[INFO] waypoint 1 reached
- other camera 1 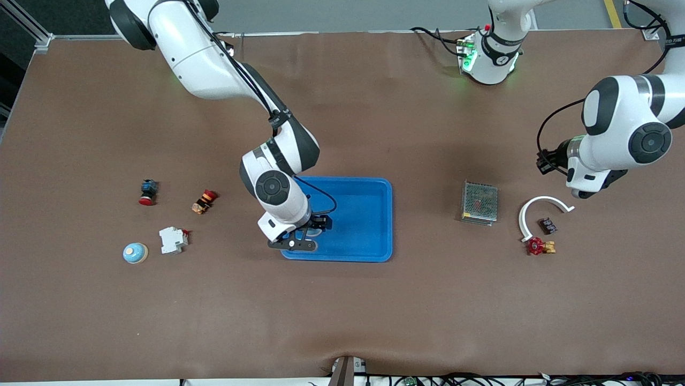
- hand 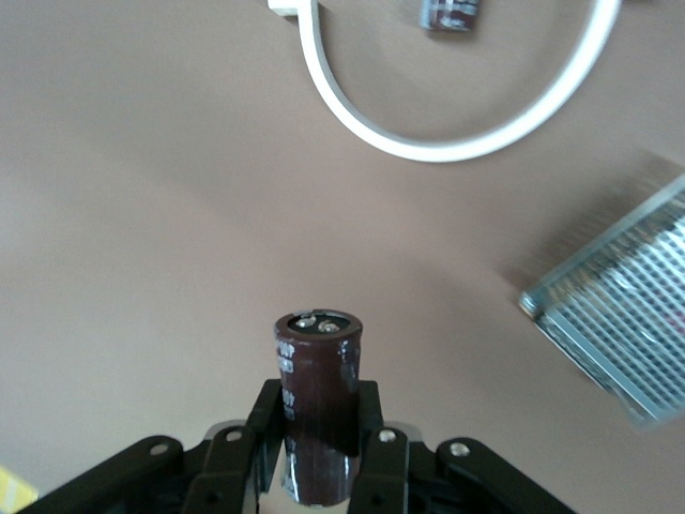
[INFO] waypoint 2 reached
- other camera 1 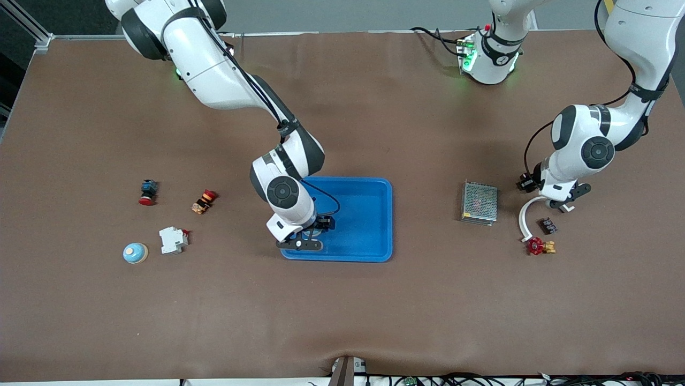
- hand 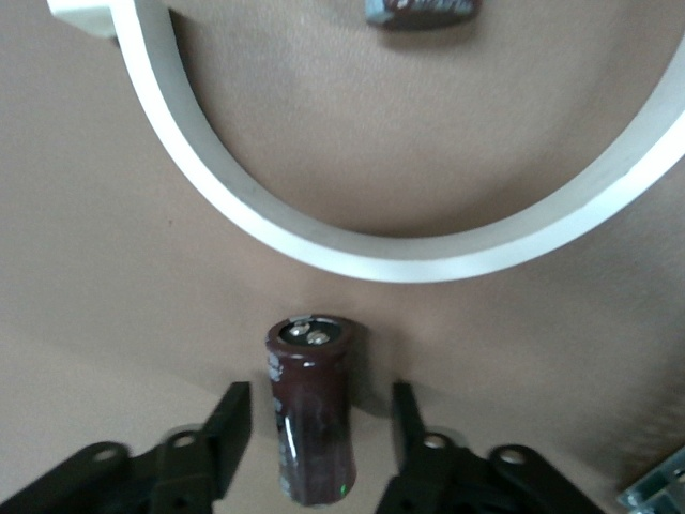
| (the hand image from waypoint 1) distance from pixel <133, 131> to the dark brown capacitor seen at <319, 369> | 27.3 cm. |
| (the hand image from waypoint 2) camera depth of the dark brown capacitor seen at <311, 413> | 13.4 cm. |
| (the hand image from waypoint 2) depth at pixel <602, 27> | 11.3 cm. |
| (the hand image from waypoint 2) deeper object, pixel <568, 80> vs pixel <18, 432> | Pixel <18, 432>. |
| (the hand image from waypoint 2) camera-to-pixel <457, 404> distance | 15.4 cm. |
